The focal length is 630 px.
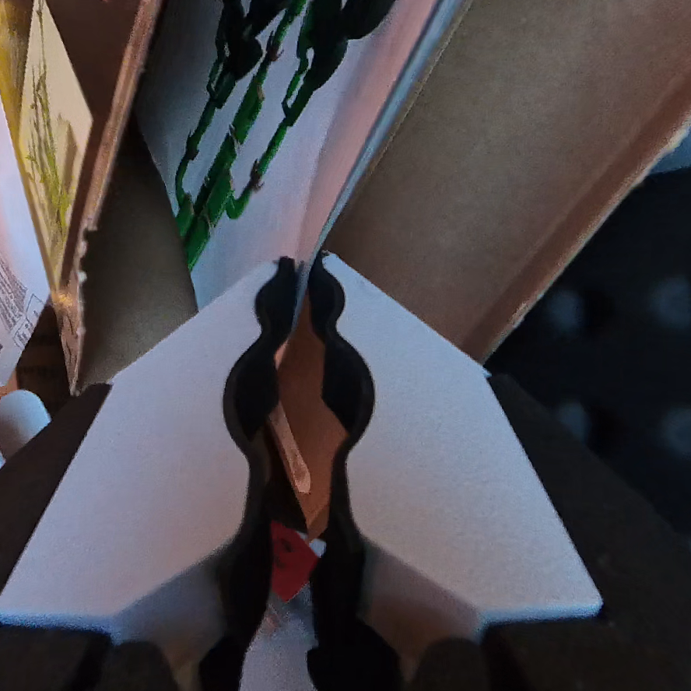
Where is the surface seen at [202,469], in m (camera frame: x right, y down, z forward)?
(-0.019, 0.016, 0.080)

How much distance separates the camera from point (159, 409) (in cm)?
8.9

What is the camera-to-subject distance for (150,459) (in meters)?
0.081

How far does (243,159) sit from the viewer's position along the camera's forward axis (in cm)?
17.2

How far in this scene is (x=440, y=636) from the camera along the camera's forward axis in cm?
6.8

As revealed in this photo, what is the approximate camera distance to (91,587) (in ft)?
0.217

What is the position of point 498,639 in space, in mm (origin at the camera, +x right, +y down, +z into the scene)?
(15, 29, 65)

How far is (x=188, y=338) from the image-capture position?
10.4 centimetres

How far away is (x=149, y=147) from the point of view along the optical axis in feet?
0.720

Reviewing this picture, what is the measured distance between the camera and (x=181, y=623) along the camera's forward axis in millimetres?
69

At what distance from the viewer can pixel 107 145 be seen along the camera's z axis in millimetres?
154
